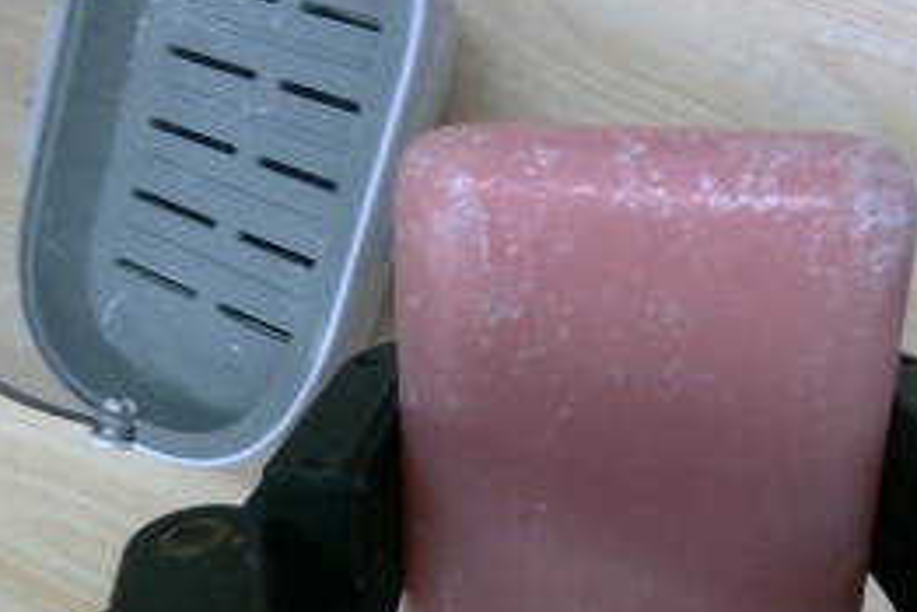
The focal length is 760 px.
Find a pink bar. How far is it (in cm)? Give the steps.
Pixel: (656, 274)
Edges: (407, 445), (880, 445)
Apparent size = 880 − 407 = 473 px
Physical size ≈ 4.9 cm
Depth = focal length × physical size ÷ apparent size = 760 × 4.9 ÷ 473 = 7.9 cm
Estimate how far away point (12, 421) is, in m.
0.212
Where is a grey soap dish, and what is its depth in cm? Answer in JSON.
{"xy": [232, 82], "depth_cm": 16.6}
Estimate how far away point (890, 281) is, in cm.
7.2
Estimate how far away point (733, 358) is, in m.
0.074
